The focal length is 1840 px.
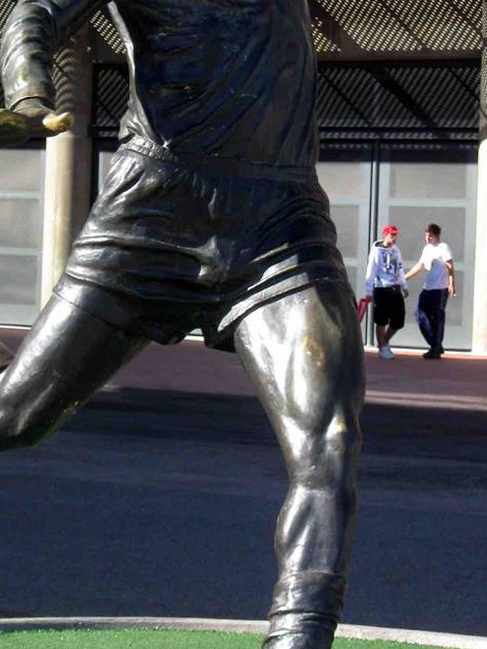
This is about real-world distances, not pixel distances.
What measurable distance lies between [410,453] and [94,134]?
1535cm

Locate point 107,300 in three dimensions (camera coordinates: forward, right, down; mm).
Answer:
(4496, -332, -59)

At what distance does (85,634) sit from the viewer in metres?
5.84

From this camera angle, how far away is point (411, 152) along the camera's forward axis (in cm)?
2584

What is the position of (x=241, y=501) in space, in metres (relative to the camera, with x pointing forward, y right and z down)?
(10.66, -0.01, 1.01)

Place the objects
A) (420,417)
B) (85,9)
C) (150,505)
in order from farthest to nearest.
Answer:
(420,417)
(150,505)
(85,9)

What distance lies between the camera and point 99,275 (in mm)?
4496

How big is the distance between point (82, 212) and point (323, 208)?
2336 cm

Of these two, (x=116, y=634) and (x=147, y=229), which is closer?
(x=147, y=229)

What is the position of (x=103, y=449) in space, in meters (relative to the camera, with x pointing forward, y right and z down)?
(13.06, -0.99, 0.88)

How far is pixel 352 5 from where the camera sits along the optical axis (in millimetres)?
26061

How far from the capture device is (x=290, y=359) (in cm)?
427

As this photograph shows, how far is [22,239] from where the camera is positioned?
93.5 feet

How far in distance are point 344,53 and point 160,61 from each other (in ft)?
72.1

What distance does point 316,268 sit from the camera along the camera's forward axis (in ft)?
14.5

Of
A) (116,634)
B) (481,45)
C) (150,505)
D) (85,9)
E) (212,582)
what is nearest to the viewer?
(85,9)

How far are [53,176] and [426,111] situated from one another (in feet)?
19.0

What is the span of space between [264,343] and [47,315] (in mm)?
592

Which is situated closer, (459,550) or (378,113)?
(459,550)

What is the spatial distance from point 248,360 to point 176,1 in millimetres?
882

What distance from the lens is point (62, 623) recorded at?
5953mm

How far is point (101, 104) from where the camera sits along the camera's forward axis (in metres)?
27.7

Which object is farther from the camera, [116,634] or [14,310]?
[14,310]
